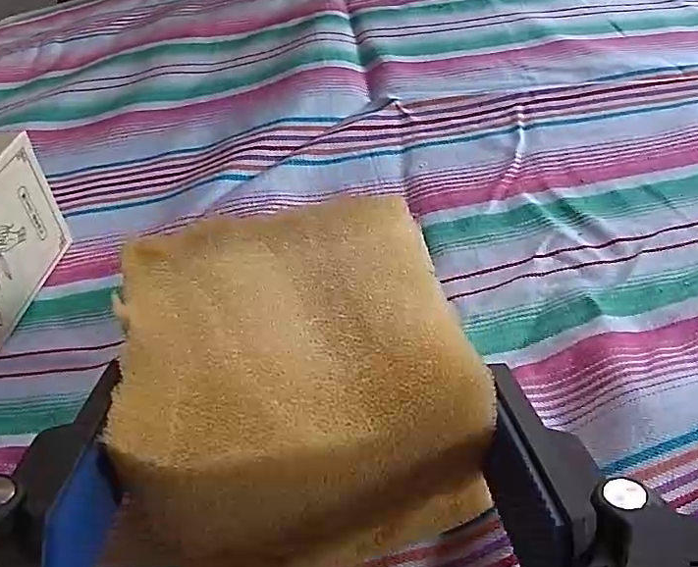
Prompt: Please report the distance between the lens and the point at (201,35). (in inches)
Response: ~12.6 in

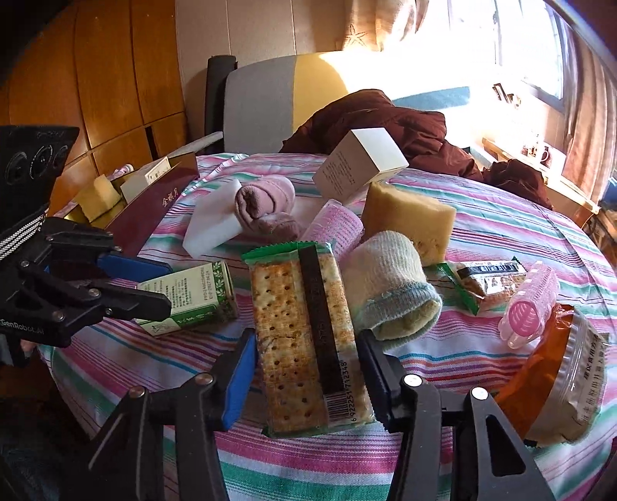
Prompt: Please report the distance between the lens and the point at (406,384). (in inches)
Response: ~2.8 in

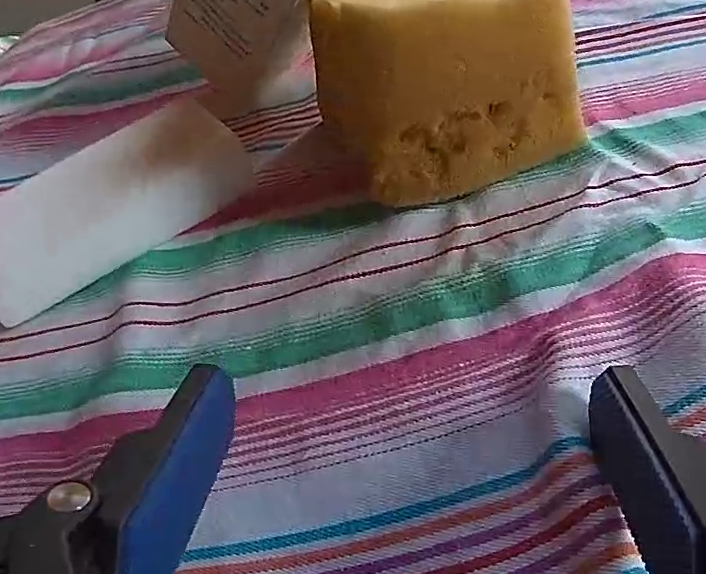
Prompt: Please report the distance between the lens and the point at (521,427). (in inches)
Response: ~4.9 in

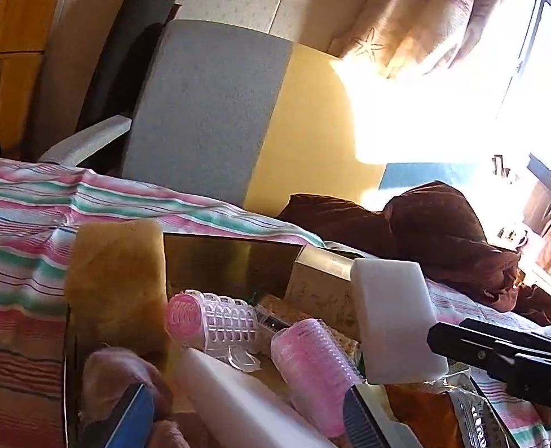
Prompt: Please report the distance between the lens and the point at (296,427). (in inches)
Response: ~5.2 in

